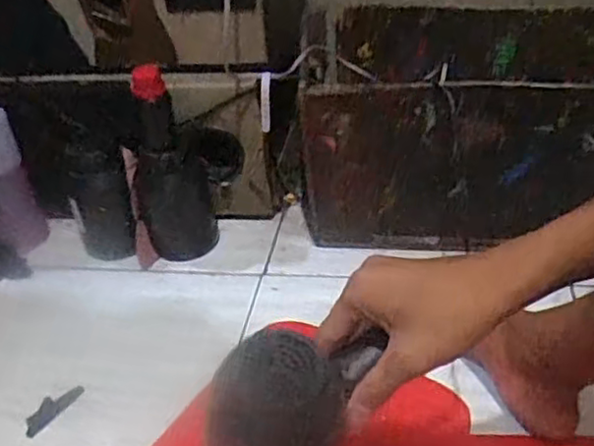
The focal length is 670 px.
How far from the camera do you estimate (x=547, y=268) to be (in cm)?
41.1

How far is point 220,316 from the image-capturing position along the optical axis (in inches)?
33.11

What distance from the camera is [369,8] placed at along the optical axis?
41.65 inches

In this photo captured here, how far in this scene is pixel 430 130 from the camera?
0.840 metres

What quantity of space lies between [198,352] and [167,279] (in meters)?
0.154

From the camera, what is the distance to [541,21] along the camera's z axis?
1067 mm

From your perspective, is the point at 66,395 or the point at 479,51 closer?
the point at 66,395

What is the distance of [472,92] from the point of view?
83.0 centimetres

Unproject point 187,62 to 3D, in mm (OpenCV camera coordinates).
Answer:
(-143, -211, 893)

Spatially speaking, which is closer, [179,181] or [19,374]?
[19,374]

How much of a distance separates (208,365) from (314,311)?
144mm

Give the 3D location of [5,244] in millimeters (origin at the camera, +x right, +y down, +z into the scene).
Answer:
(-434, 32, 1028)

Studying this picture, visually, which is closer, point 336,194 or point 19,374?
point 19,374

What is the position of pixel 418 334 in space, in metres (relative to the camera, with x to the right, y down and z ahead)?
(0.073, 0.067, 0.402)

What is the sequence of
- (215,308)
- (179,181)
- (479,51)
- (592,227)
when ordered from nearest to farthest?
(592,227)
(215,308)
(179,181)
(479,51)

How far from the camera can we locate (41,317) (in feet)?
2.910

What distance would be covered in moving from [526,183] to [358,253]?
24.3 cm

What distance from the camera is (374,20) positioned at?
1.082m

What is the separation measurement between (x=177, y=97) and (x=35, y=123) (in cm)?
20.5

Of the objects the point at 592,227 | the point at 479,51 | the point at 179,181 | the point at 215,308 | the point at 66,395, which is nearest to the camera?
the point at 592,227

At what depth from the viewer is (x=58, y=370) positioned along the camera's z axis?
0.800 m

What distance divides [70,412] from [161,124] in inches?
15.02

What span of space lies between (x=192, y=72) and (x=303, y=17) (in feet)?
0.897
